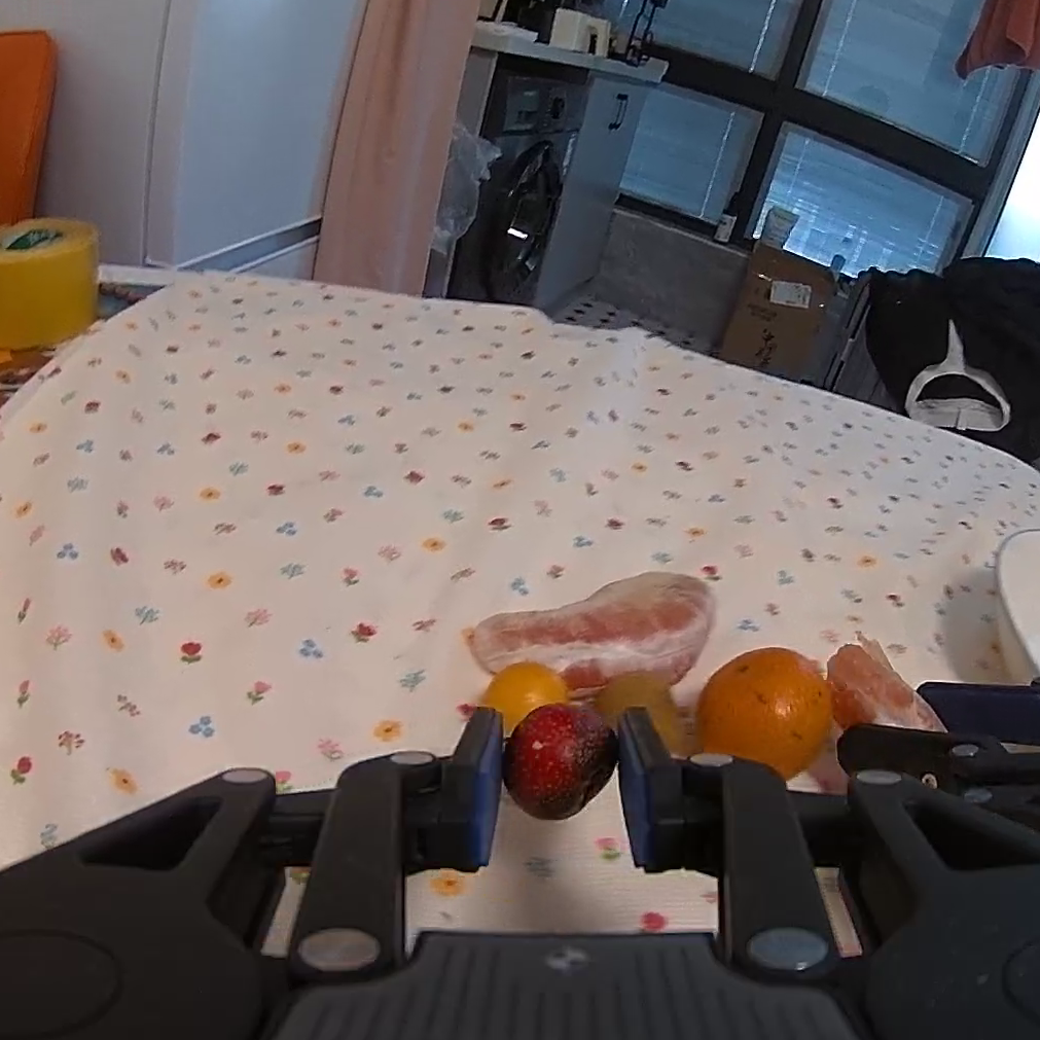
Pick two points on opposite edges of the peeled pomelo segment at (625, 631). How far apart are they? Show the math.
True size: about 8.0 cm
Endpoints: (470, 645), (711, 624)
Apparent size = sqrt((711 - 470)^2 + (645 - 624)^2) = 242 px
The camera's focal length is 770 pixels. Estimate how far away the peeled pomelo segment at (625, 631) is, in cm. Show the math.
Depth = focal length * true size / apparent size = 770 * 8.0 / 242 = 25.5 cm
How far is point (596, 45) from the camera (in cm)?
171.5
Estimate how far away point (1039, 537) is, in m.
0.344
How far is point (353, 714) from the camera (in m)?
0.210
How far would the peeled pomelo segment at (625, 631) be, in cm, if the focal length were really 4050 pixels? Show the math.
Depth = focal length * true size / apparent size = 4050 * 8.0 / 242 = 133.9 cm
